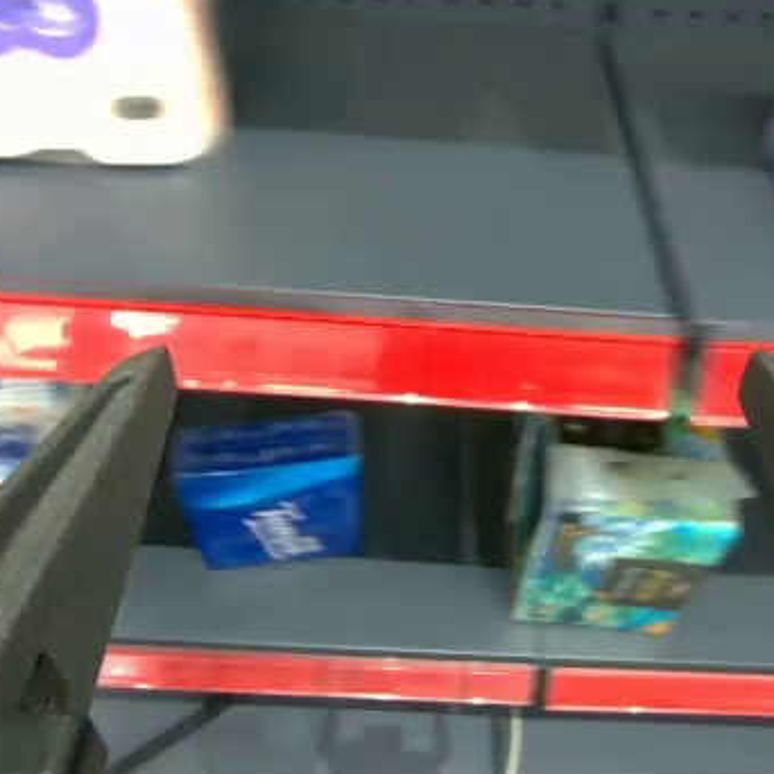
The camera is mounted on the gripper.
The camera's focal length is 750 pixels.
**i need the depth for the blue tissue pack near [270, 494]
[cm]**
62.3

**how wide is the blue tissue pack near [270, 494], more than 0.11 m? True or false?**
True

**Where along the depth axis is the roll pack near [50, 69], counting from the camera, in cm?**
35.6

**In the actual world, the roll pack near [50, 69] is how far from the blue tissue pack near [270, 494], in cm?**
36.4

